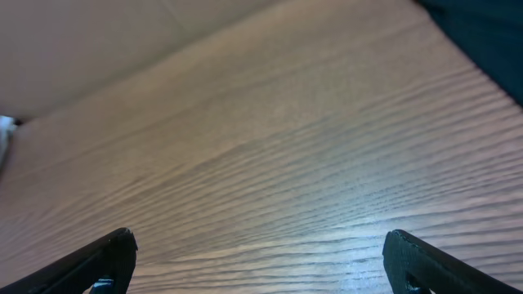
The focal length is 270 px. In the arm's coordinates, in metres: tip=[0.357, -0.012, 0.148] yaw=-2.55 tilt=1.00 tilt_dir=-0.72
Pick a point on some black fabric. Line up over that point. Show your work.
Black fabric: pixel (480, 23)
Spot straight below the gripper: (330, 275)
Gap right in the picture ≈ 0.181 m
Gap up in the picture ≈ 0.227 m
Picture right, in the arm's axes = (cos(yaw), sin(yaw)) = (cos(-2.55), sin(-2.55)) = (-0.830, -0.558)
Picture up, in the arm's axes = (-sin(yaw), cos(yaw)) = (0.558, -0.830)
Move = gap right · picture right + gap up · picture up = 0.181 · (-0.830, -0.558) + 0.227 · (0.558, -0.830) = (-0.024, -0.289) m
Target = tip + move = (0.357, -0.012) + (-0.024, -0.289) = (0.333, -0.301) m
Distance to move = √((-0.024)² + (-0.289)²) = 0.290 m
Lined up already (within 0.02 m)? 0.290 ≥ 0.02, so no
